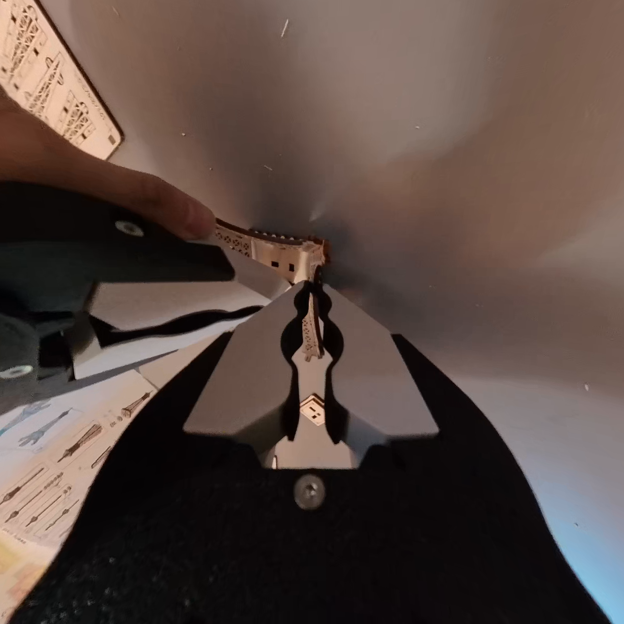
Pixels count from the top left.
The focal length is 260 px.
Of the punched wooden parts sheet located at (57, 84) and the printed instruction sheet located at (50, 456), the one nearer the lens is the punched wooden parts sheet.
Of the spot at (360, 381) and the spot at (415, 116), the one nearer the lens is the spot at (360, 381).
Of the spot at (427, 24) and the spot at (71, 27), the one nearer the lens is the spot at (427, 24).
Of the spot at (222, 258) and the spot at (27, 540), the one nearer the lens is the spot at (222, 258).
The camera's distance to the spot at (181, 179) comes out to 6.0 inches.
